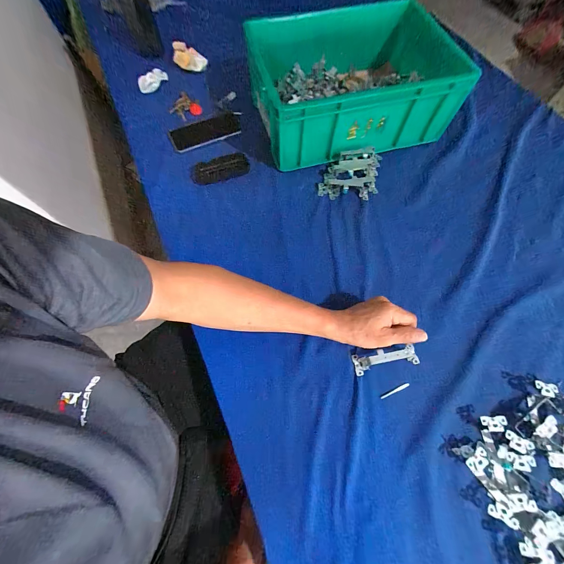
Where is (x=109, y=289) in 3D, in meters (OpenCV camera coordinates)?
(-0.157, 0.007, 0.244)

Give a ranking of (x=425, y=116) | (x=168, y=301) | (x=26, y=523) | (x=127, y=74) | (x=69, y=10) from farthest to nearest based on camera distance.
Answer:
(x=69, y=10), (x=127, y=74), (x=425, y=116), (x=168, y=301), (x=26, y=523)

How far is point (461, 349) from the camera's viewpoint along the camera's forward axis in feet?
1.464

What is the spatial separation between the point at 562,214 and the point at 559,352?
0.308 m

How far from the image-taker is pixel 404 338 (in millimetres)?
384

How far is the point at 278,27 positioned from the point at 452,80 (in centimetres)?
43.6

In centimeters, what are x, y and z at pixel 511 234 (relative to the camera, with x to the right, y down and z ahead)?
(46.3, -9.6, 53.7)

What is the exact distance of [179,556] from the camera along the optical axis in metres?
0.408

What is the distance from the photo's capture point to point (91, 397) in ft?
0.782

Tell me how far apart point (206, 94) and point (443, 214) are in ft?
2.224

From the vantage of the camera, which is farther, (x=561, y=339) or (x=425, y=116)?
(x=425, y=116)

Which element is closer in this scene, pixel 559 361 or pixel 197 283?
pixel 197 283

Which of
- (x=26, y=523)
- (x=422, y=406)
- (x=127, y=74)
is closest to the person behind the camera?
(x=26, y=523)

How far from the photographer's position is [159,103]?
0.699 metres

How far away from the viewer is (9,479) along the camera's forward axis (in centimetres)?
15.2

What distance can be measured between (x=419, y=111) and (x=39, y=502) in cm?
74.2

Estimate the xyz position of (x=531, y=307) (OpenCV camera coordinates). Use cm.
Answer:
(44.0, 4.6, 47.0)

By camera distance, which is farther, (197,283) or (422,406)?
(422,406)

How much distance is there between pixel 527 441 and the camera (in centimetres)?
36.0

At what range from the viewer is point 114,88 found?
31.47 inches

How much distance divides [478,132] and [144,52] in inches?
36.49

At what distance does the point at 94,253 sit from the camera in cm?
23.4
